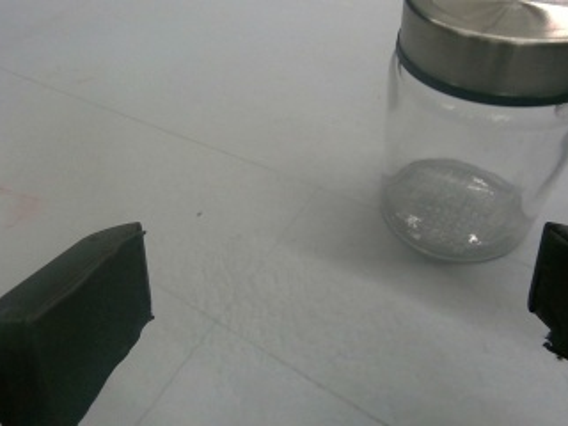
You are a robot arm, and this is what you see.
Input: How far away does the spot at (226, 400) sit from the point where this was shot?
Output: 0.156 m
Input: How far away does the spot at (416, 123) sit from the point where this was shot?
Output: 0.145 m
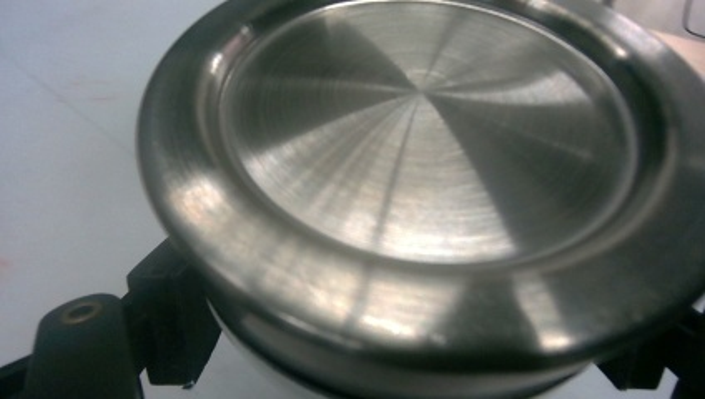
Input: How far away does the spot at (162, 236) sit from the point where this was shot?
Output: 0.197 m
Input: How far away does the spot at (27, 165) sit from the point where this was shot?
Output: 0.232 m
